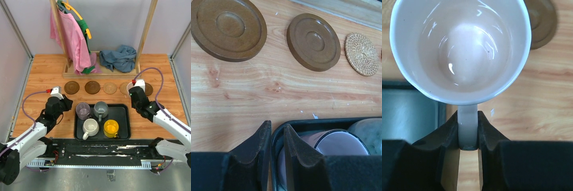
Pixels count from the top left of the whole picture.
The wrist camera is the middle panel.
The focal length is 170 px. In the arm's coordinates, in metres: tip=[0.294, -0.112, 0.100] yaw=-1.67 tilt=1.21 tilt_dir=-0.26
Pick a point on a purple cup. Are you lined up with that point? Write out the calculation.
Purple cup: pixel (340, 145)
Spot straight below the gripper: (251, 136)
Error right in the image ≈ 0.099 m
Error up in the image ≈ -0.010 m
Image right, in the arm's axes = (cos(yaw), sin(yaw)) = (cos(-1.67), sin(-1.67)) = (-0.099, -0.995)
Image up, in the arm's axes = (-sin(yaw), cos(yaw)) = (0.995, -0.099)
Move = error right × image right + error up × image up = 0.099 × (-0.099, -0.995) + (-0.010) × (0.995, -0.099) = (-0.020, -0.098) m
Target = tip + move = (0.294, -0.112) + (-0.020, -0.098) = (0.274, -0.210) m
Length of the move = √((-0.020)² + (-0.098)²) = 0.100 m
Lined up (within 0.02 m)? 0.100 ≥ 0.02, so no
